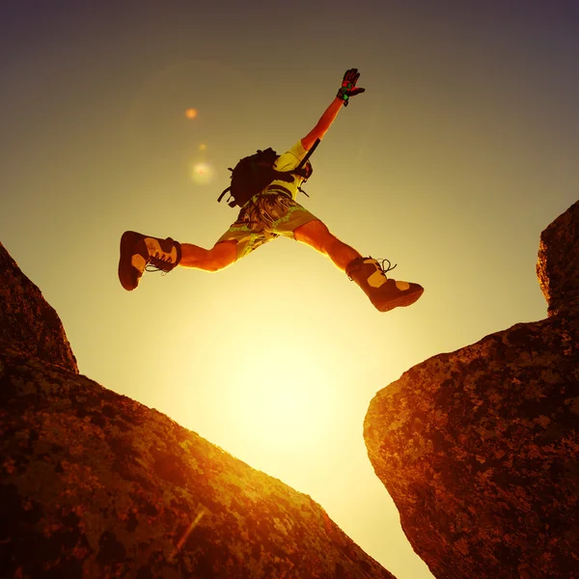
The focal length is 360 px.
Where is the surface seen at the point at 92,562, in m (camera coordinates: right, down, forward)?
(-0.77, 1.07, 1.41)

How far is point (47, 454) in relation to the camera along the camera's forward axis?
1616 millimetres

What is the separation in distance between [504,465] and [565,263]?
2.52 meters

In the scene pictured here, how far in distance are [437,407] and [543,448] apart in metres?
0.82

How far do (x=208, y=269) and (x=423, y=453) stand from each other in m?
3.07

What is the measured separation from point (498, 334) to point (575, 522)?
1.48 m

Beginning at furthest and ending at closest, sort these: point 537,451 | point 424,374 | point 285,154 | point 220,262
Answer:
1. point 285,154
2. point 220,262
3. point 424,374
4. point 537,451

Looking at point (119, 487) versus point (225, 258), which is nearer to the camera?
point (119, 487)

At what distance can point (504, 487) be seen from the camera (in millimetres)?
2883

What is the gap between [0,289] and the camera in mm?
3359

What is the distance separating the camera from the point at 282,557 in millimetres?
2061

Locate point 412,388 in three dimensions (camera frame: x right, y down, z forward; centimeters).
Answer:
(122, 98, 357)

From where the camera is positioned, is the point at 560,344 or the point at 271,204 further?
the point at 271,204

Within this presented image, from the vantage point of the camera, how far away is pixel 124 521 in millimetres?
1594

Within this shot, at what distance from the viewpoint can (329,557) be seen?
2.41 m

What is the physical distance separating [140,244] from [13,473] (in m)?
2.62

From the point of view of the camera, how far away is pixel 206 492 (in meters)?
2.09

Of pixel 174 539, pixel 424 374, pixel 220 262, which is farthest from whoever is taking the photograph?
pixel 220 262

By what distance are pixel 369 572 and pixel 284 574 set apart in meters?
1.11

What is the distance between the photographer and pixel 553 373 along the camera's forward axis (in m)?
2.86

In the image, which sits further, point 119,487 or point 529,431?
point 529,431

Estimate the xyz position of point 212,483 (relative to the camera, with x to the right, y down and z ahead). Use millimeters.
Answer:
(-472, 1196, 2217)

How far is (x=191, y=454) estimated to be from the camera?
7.75ft
